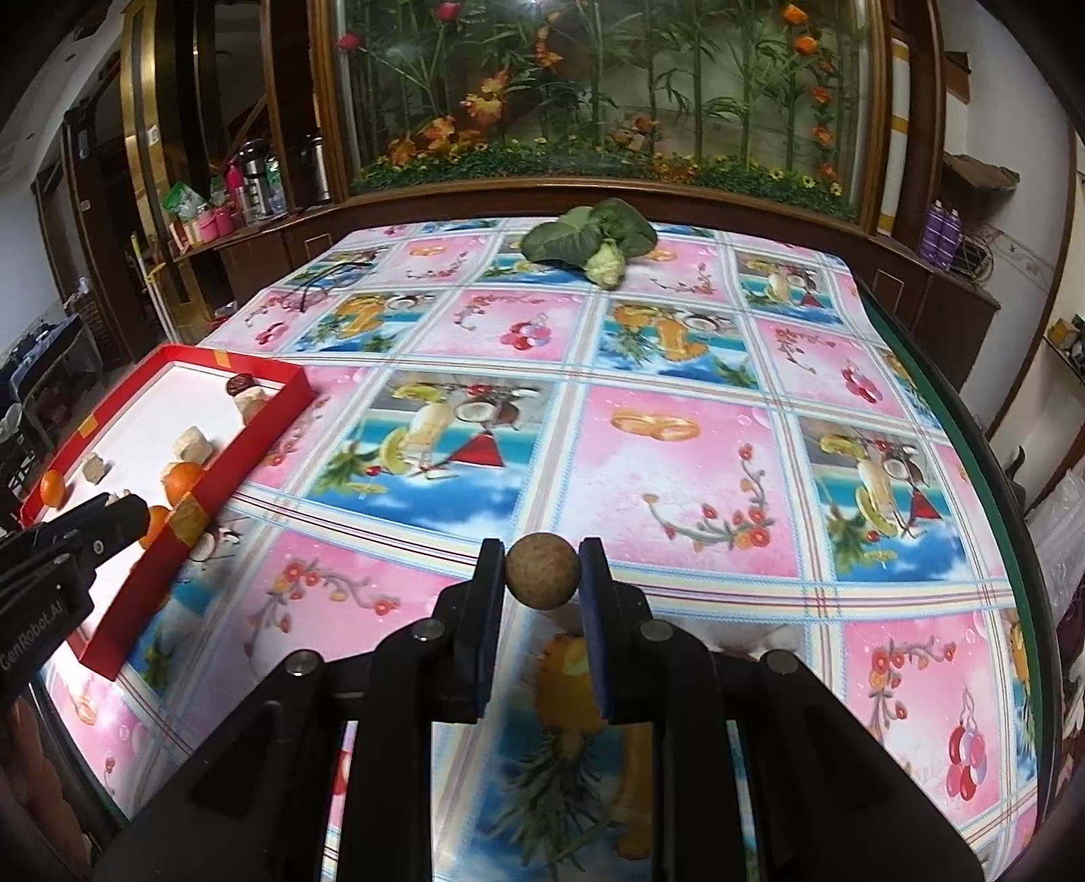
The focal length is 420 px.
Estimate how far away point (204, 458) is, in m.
0.23
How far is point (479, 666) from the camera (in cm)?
6.6
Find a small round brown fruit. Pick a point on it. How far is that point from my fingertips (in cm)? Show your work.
Where the fingertips would meet: pixel (541, 562), depth ~ 12.9 cm
Small round brown fruit: pixel (543, 570), depth ~ 10.3 cm
Forward = object depth - fingertip depth = 10.3 - 12.9 = -2.6 cm
Right of the fingertips ~ 0.0 cm
Down from the fingertips ~ -0.5 cm
Straight-line distance = sqrt(forward**2 + right**2 + down**2) = sqrt((-2.6)**2 + 0.0**2 + (-0.5)**2) = 2.6 cm
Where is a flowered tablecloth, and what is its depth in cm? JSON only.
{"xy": [679, 442], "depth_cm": 23.5}
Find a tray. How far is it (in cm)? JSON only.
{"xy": [265, 414], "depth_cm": 23.5}
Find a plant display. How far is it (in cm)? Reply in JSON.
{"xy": [597, 102], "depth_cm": 93.0}
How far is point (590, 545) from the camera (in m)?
0.11
